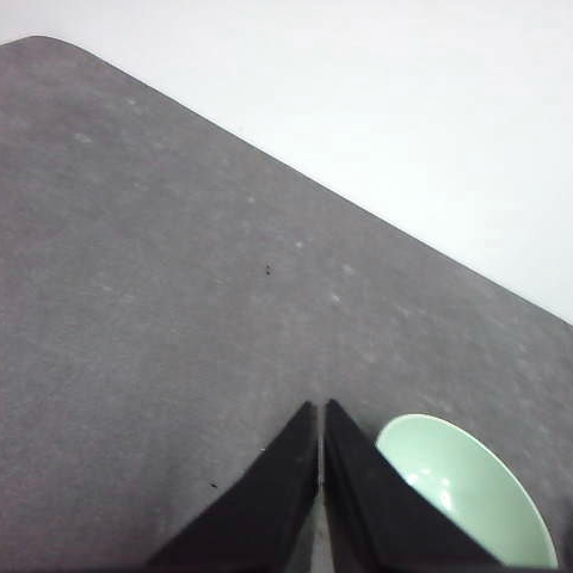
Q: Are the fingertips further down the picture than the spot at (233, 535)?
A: No.
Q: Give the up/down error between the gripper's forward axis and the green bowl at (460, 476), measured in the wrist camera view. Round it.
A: The green bowl is 19 centimetres down.
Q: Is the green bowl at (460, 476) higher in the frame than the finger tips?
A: No.
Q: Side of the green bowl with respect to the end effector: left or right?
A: It's right for the green bowl.
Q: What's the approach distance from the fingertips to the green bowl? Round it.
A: 21 centimetres more.
